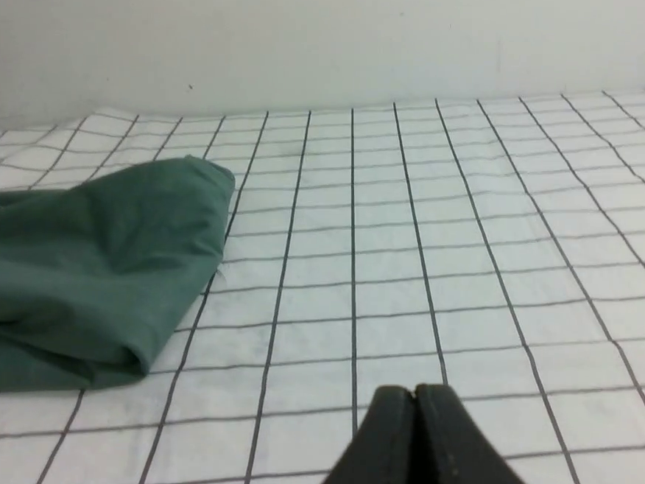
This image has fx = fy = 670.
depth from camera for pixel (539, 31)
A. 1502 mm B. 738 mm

B

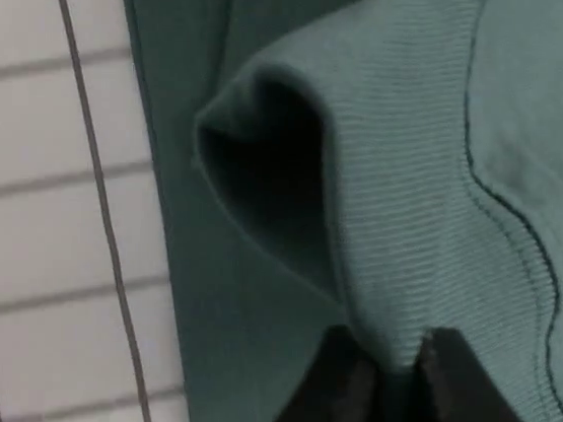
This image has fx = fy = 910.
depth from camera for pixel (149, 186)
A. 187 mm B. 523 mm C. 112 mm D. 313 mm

D

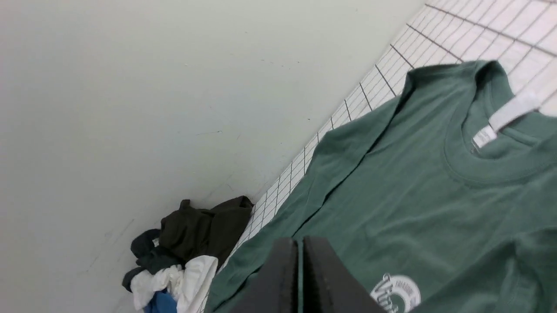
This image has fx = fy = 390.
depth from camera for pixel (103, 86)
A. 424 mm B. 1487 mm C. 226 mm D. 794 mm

D

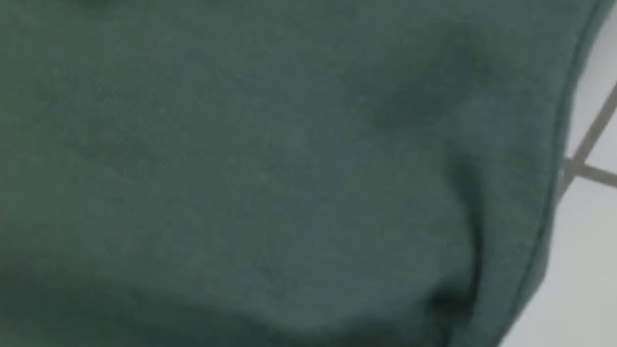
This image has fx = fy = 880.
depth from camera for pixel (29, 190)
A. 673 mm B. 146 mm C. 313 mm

B

